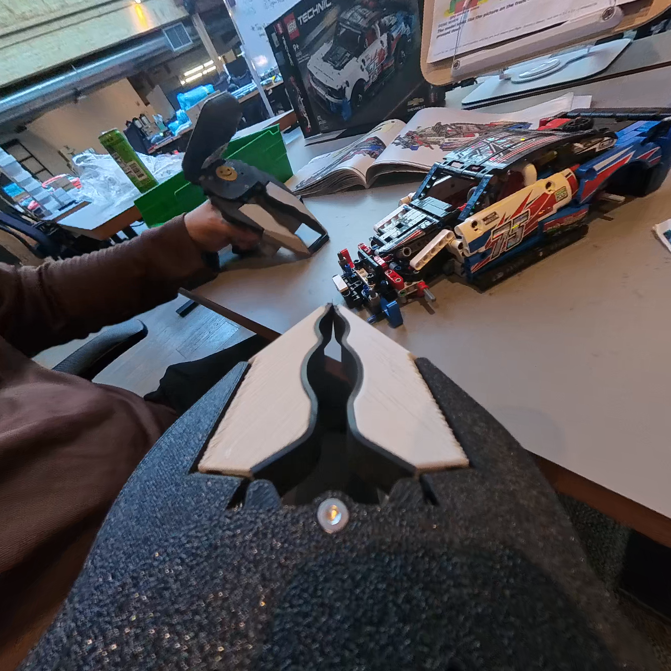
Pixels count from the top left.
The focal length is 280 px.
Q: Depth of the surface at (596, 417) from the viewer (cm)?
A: ~14.4 centimeters
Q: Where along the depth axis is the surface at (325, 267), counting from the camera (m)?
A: ~0.341 meters
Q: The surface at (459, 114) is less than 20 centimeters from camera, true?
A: no
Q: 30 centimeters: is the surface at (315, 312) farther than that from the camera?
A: no
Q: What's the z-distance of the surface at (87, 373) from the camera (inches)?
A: ~16.6 inches
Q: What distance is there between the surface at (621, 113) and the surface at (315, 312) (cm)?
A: ~33.0 centimeters
